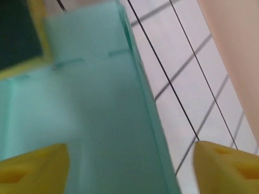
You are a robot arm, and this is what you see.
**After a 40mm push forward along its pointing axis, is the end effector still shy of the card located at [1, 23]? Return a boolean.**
false

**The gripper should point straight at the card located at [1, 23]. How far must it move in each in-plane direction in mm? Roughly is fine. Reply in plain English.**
Correction is 57mm left and 53mm up.

